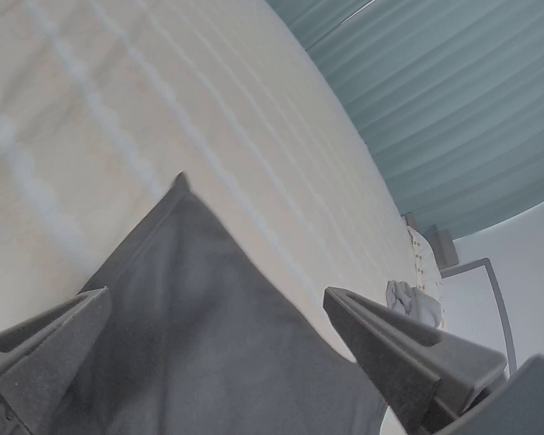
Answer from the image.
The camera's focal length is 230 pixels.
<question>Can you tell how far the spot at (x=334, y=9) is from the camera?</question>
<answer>100.3cm</answer>
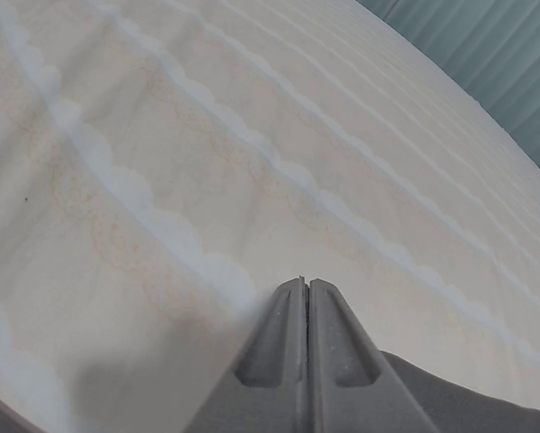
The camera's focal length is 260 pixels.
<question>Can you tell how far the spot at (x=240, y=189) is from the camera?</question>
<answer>13.7cm</answer>
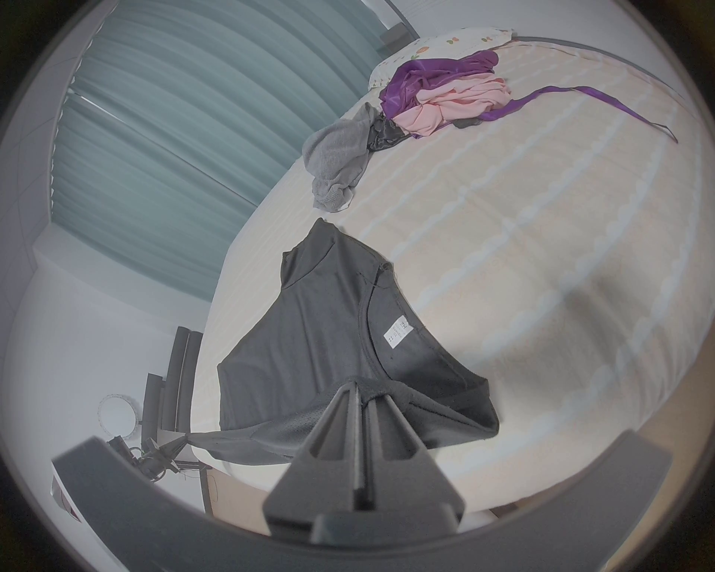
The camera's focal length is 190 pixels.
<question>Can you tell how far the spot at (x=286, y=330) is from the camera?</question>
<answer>33.5cm</answer>
